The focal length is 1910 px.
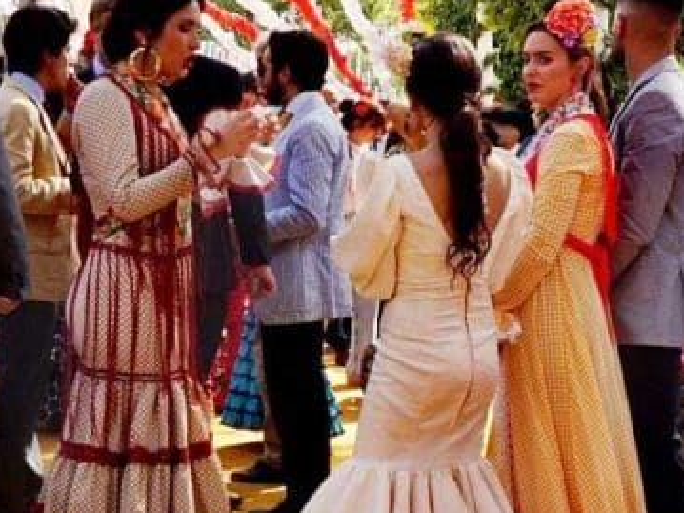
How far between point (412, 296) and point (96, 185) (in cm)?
98

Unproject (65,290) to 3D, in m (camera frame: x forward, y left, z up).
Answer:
(7.07, 1.02, -0.13)

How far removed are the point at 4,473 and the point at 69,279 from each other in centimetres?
75

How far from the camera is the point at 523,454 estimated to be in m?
5.22

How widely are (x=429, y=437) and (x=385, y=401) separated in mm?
145

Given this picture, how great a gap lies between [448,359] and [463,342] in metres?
0.08

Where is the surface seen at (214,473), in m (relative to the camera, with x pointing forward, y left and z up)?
(5.44, 0.36, -0.61)

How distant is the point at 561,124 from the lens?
524 cm

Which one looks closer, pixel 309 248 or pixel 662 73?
pixel 662 73

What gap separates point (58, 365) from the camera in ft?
30.3

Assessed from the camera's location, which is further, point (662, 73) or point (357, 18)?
point (357, 18)

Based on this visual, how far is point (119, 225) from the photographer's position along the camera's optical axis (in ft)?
17.5

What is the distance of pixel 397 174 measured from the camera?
487 centimetres

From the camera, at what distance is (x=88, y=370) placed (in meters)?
5.30

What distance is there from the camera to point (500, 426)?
529 centimetres

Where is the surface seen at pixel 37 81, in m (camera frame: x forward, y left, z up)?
(6.99, 1.11, 0.64)

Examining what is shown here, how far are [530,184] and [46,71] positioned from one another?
246 cm

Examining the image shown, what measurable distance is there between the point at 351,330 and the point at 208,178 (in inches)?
266

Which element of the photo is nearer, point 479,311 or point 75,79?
point 479,311

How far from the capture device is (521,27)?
2970cm

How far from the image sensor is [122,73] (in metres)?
5.36
